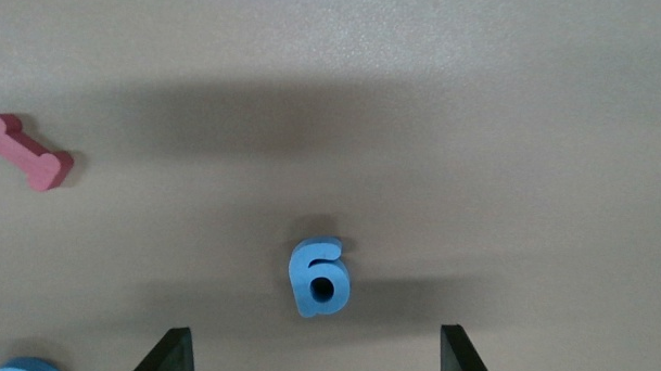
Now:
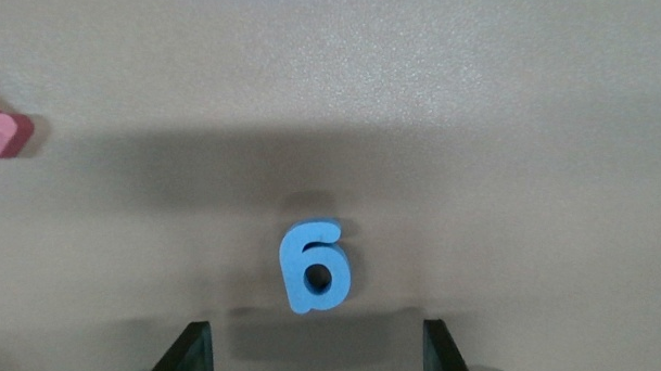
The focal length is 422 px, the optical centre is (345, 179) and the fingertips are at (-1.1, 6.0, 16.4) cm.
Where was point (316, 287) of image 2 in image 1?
[320, 295]
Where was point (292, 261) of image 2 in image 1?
[299, 275]
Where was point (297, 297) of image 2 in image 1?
[304, 304]
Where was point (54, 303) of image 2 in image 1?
[97, 304]
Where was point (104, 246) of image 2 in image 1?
[138, 259]
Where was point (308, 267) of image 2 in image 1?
[313, 280]
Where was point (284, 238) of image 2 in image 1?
[292, 255]
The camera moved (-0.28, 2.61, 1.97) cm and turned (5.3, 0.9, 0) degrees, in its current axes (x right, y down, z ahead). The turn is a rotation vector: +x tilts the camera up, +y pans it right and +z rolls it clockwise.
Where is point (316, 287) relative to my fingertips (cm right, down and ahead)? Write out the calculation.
Same point in image 1: (320, 295)
Lens distortion: small
Corrected for the turn = (320, 295) rotated by (-5.3, -0.9, 0) degrees = (312, 338)
Parallax in y = 338 − 287 = 51 px
Pixels from centre = 338 − 179 = 159 px
Depth = (focal length × move down − pixels from centre × move ahead) ÷ parallax = (422 × 2.61 − 159 × 1.97) ÷ 51 = (1101.42 − 313.23) ÷ 51 = 788.19 ÷ 51 = 15.5 cm
Right of the camera = (x − centre x) × depth ÷ focal length = (316 − 345) × 15.5 ÷ 422 = -1.1 cm
Down from the camera = (y − centre y) × depth ÷ focal length = (287 − 179) × 15.5 ÷ 422 = 4.0 cm
Offset = (right, down, depth) − fingertips = (-1.1, 4.0, 15.5) − (-1.1, 6.0, 16.4) = (0.0, -2.0, -0.9) cm
Between the fingers? no
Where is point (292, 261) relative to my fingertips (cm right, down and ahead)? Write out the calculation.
Same point in image 1: (299, 275)
Lens distortion: small
Corrected for the turn = (299, 275) rotated by (-5.3, -0.9, 0) degrees = (291, 317)
Parallax in y = 317 − 261 = 56 px
Pixels from centre = 317 − 179 = 138 px
Depth = (focal length × move down − pixels from centre × move ahead) ÷ parallax = (422 × 2.61 − 138 × 1.97) ÷ 56 = (1101.42 − 271.86) ÷ 56 = 829.56 ÷ 56 = 14.8 cm
Right of the camera = (x − centre x) × depth ÷ focal length = (292 − 345) × 14.8 ÷ 422 = -1.9 cm
Down from the camera = (y − centre y) × depth ÷ focal length = (261 − 179) × 14.8 ÷ 422 = 2.9 cm
Offset = (right, down, depth) − fingertips = (-1.9, 2.9, 14.8) − (-1.1, 6.0, 16.4) = (-0.8, -3.1, -1.6) cm
Between the fingers? no
